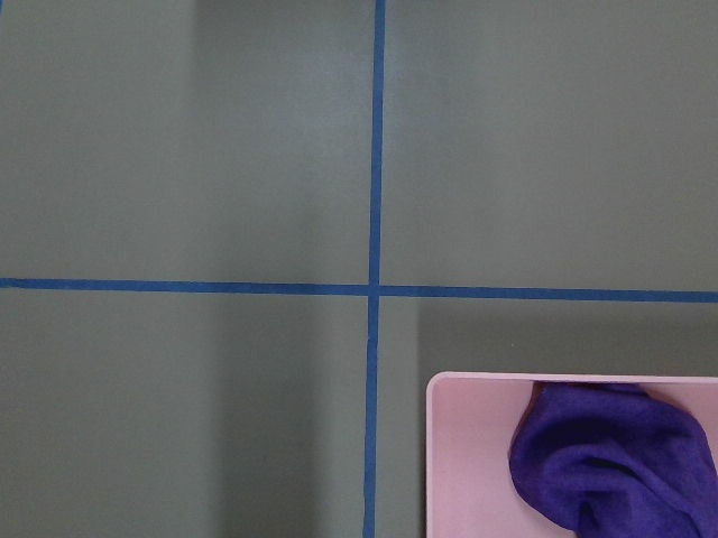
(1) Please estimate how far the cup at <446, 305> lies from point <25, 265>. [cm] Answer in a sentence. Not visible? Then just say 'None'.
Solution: None
